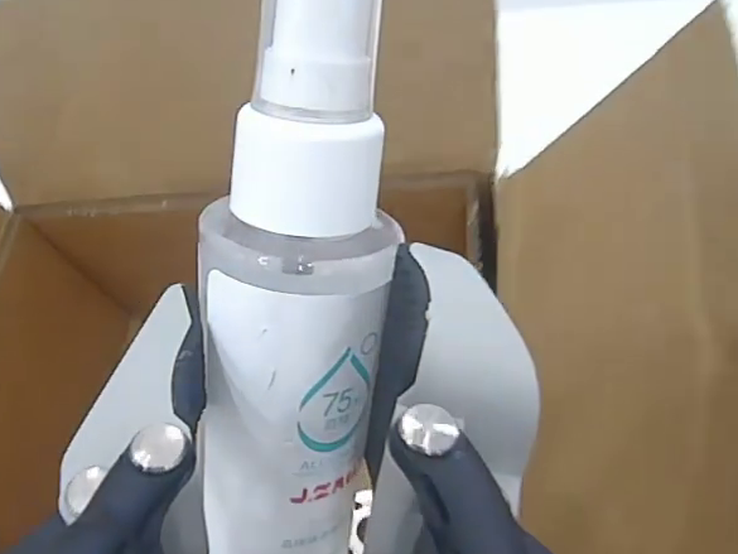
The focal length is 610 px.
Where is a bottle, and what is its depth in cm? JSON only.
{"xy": [297, 251], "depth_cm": 10.4}
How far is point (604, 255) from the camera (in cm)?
21.0
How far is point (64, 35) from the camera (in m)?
0.318
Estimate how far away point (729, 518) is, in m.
0.145
